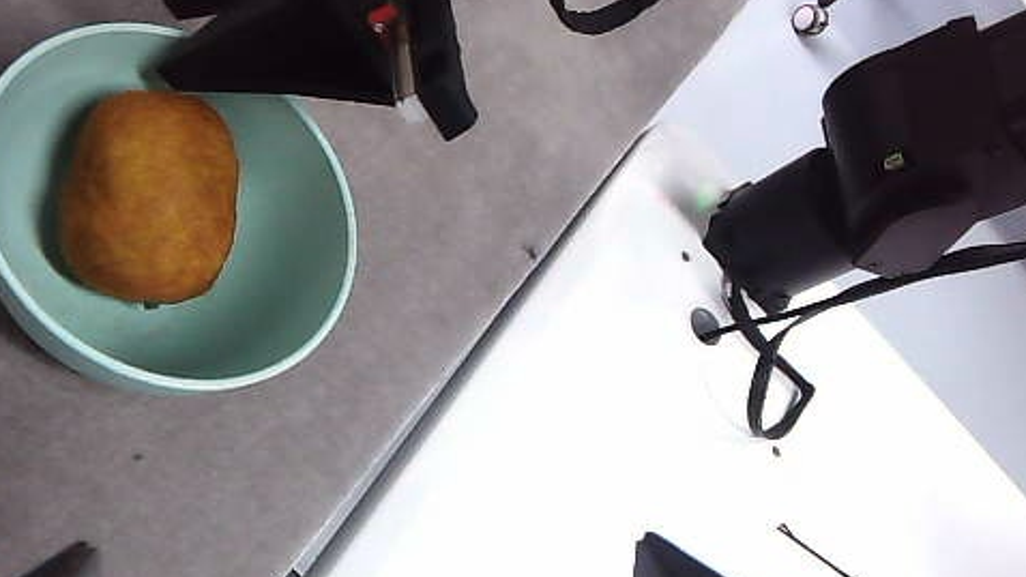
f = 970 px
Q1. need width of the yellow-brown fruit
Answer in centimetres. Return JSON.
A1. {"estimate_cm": 5.5}

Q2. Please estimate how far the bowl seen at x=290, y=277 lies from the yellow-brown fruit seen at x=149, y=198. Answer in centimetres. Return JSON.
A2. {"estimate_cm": 6.0}

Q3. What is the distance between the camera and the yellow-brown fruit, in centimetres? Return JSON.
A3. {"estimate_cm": 29.3}

